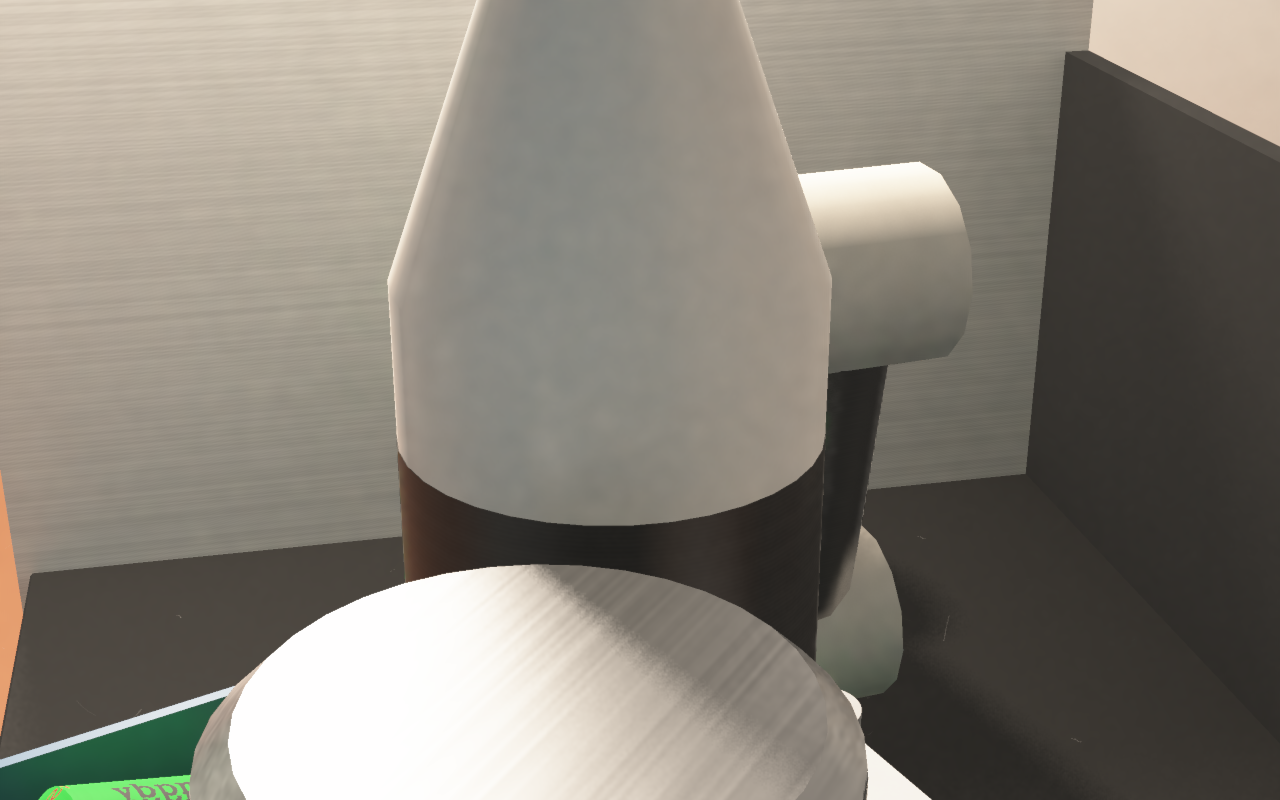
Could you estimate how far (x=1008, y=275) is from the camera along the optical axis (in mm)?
1527

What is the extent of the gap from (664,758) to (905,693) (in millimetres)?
1144

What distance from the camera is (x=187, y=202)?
1354 mm

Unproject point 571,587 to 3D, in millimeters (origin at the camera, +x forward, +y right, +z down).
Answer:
(198, -8, 21)

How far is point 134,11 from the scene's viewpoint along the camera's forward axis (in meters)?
1.291

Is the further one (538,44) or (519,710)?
(538,44)

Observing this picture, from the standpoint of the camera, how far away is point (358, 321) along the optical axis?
141.9 cm

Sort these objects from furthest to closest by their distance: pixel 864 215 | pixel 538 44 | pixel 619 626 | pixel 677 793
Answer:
pixel 864 215
pixel 538 44
pixel 619 626
pixel 677 793

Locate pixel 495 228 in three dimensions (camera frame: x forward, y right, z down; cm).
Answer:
(22.0, -1.8, -2.1)

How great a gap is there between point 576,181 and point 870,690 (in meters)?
0.834

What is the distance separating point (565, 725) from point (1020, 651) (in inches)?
47.50

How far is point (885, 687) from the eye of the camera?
1.020 meters

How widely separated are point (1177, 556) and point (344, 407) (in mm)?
655

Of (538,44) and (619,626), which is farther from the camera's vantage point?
(538,44)

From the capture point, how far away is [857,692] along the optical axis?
1.013 meters

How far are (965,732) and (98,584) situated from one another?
68.4 centimetres

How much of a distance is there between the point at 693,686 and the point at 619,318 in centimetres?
5.4

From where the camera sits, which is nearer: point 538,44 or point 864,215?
point 538,44

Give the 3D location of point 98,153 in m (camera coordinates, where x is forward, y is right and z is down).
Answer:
(1.325, -0.398, -0.181)

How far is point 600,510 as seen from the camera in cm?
22.6

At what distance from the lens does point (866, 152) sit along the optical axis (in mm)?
1455

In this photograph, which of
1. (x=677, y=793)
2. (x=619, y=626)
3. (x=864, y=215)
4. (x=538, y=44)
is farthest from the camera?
(x=864, y=215)

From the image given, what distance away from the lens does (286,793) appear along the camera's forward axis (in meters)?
0.164
